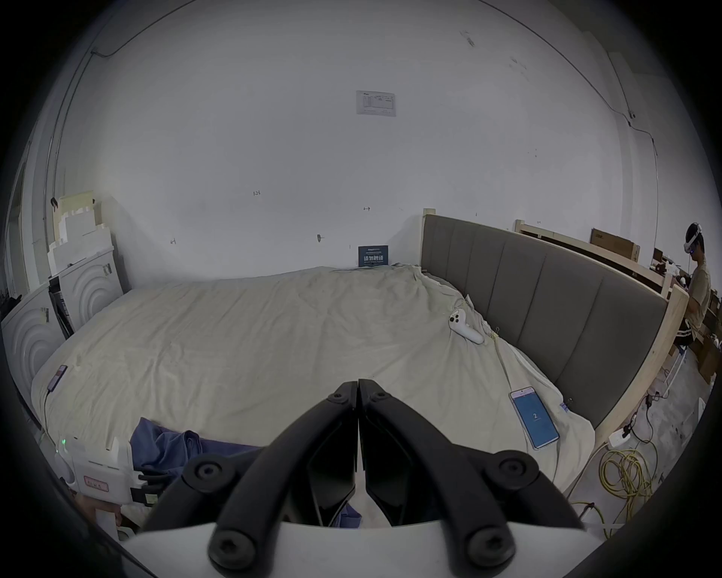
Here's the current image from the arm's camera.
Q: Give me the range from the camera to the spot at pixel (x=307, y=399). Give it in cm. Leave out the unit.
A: 40
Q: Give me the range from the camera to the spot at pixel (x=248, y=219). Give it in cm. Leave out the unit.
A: 106
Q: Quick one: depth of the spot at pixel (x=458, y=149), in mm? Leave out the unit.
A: 1063
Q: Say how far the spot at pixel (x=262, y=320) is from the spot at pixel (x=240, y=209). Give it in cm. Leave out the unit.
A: 74
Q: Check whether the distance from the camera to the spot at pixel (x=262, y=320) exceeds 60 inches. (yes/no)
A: No
